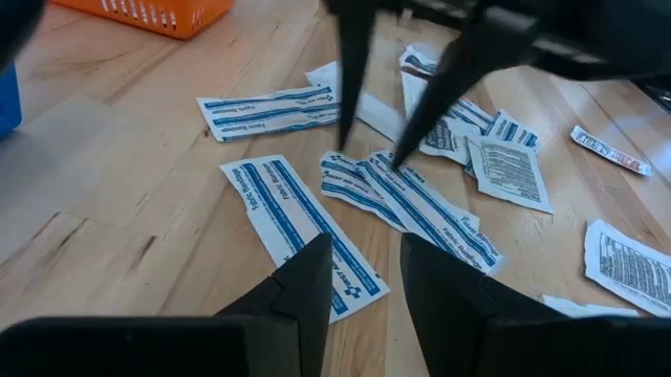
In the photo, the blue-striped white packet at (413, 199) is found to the right of the gripper.
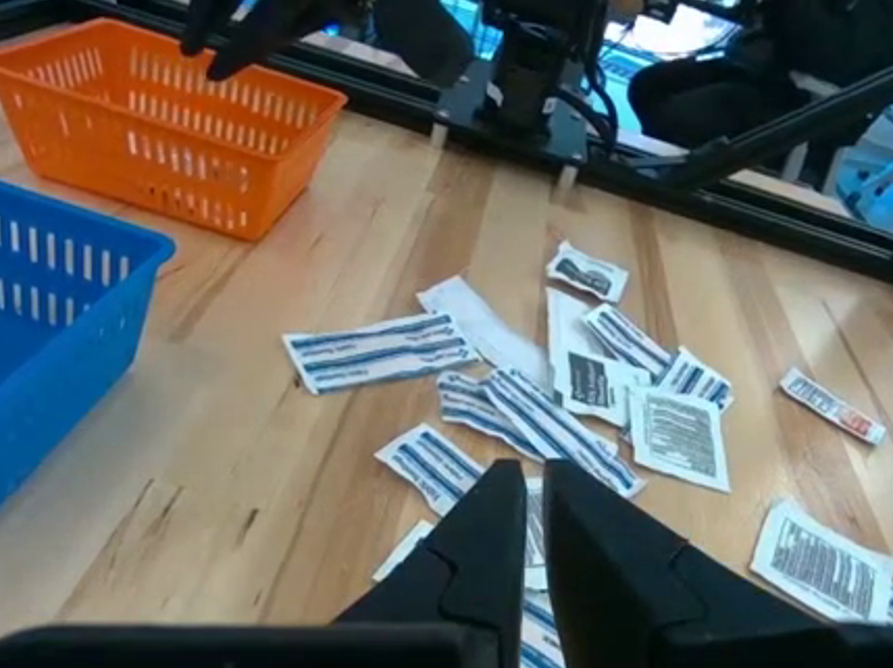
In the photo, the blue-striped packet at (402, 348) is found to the left of the gripper.
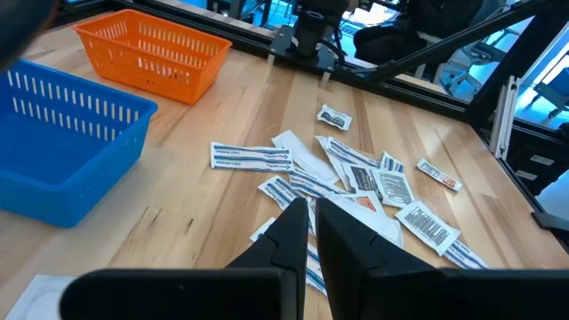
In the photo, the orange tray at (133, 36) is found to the left of the gripper.
